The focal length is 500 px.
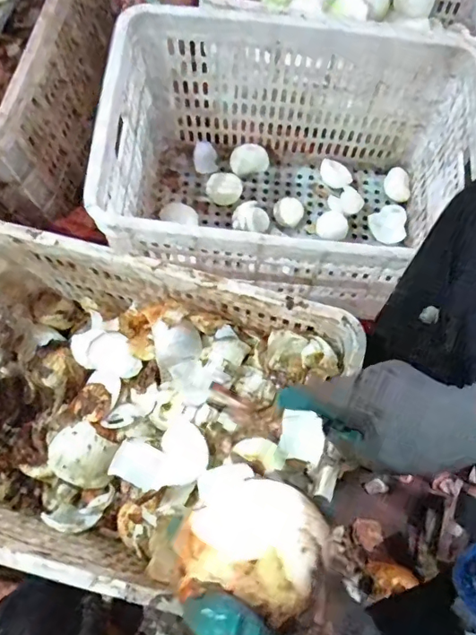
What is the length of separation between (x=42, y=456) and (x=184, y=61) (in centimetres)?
63.3

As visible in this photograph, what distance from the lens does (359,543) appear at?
75.4cm

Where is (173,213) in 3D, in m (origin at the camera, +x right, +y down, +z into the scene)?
(-0.116, -0.186, 0.918)

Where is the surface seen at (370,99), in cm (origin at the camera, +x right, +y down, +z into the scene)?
(22.9, -37.5, 86.8)

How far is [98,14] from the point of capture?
96.8 cm

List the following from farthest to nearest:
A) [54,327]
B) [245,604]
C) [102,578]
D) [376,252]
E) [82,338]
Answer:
[54,327] → [82,338] → [376,252] → [102,578] → [245,604]

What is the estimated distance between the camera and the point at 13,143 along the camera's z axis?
73.9cm

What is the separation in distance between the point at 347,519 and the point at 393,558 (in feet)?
0.28

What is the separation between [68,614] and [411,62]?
0.90m

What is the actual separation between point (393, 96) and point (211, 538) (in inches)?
31.88

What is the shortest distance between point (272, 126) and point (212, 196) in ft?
0.56

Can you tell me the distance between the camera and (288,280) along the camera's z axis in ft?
2.35

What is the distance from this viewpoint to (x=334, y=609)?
1.043ft

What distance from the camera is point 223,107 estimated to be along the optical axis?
35.35 inches

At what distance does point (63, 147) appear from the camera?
0.90 m

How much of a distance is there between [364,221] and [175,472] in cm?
59.6

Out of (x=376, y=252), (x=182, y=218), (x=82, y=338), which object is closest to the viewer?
(x=376, y=252)

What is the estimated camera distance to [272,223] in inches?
36.25

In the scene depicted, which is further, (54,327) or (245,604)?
(54,327)

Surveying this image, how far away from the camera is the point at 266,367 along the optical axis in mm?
623

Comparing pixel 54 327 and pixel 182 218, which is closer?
pixel 54 327

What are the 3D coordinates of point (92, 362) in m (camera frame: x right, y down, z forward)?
(-0.195, 0.062, 0.678)

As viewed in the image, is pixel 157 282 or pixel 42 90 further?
pixel 42 90
